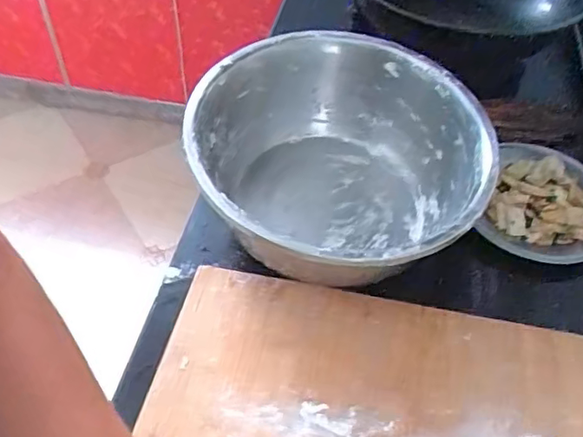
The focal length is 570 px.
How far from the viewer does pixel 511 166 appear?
2.601 feet

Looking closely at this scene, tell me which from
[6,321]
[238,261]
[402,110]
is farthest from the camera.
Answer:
[402,110]

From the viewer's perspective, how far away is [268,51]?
2.435 feet

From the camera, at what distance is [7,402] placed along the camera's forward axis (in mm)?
315

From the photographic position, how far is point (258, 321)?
62.0cm

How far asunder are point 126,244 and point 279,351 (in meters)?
1.330

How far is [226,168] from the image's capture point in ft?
2.435

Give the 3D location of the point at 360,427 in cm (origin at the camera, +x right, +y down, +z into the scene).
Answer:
(6.5, 19.5, 53.8)

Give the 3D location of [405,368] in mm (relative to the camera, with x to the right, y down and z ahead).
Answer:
(115, 151, 578)

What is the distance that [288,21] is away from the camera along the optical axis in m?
0.999

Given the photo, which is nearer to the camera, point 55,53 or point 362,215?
point 362,215

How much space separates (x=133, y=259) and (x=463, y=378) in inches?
54.30

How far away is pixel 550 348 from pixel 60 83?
2097 millimetres

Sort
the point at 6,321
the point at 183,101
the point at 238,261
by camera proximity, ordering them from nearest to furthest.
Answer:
the point at 6,321 < the point at 238,261 < the point at 183,101

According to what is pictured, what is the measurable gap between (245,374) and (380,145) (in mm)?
381

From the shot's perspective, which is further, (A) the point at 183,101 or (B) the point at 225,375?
(A) the point at 183,101

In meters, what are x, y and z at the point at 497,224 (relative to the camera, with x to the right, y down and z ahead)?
(0.264, 0.007, 0.737)

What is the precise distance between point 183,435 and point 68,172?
67.48 inches

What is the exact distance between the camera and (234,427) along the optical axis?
21.14 inches

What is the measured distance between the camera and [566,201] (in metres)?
0.726

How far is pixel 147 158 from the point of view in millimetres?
1980

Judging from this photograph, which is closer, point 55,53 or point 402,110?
point 402,110

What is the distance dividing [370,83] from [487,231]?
0.804 feet
